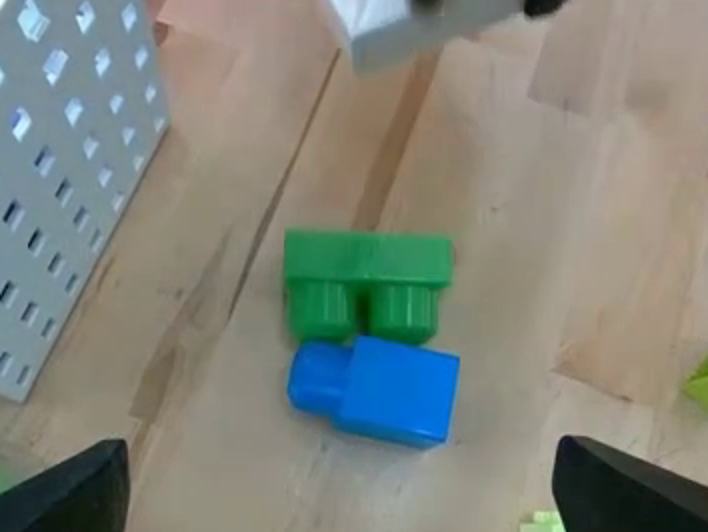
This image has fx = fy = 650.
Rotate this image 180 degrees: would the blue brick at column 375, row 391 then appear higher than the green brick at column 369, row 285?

yes

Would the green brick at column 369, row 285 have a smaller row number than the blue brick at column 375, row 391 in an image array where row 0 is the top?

yes

